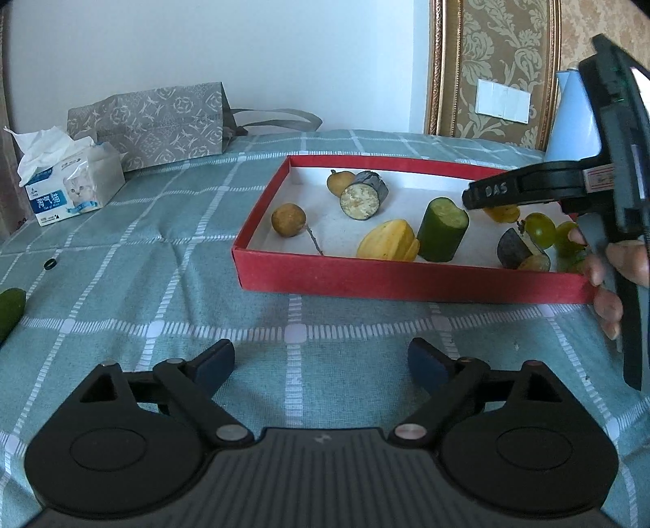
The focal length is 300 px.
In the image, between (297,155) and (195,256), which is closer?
(195,256)

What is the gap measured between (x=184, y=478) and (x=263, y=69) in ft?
2.511

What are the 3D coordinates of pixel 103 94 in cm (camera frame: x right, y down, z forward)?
(-59.3, -47.7, 55.7)

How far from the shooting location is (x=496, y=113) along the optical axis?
59.2 centimetres

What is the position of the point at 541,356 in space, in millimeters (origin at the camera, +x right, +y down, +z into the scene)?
(137, 54, 150)

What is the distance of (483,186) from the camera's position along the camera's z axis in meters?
0.163

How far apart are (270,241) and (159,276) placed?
0.092m

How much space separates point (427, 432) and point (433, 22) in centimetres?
72.2

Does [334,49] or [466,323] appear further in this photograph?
[334,49]

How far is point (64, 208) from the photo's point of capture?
29.4 cm

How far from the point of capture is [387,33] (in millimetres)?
554

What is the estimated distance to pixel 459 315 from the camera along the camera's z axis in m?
0.181

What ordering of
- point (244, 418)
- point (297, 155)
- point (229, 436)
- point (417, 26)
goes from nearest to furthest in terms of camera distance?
point (229, 436)
point (244, 418)
point (297, 155)
point (417, 26)

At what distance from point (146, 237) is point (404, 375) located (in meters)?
0.249

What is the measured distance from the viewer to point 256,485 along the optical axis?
0.044 m

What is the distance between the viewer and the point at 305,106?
663 mm

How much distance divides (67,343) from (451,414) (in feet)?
0.763

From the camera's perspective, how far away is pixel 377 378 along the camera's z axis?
0.489 feet

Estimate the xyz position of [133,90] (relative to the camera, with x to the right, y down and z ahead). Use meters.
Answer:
(-0.491, -0.470, 0.574)

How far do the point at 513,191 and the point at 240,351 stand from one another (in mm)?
177

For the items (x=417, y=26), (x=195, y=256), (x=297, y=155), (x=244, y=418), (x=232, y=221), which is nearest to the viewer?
(x=244, y=418)

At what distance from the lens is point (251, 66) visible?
0.590 metres

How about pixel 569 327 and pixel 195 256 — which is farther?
pixel 195 256
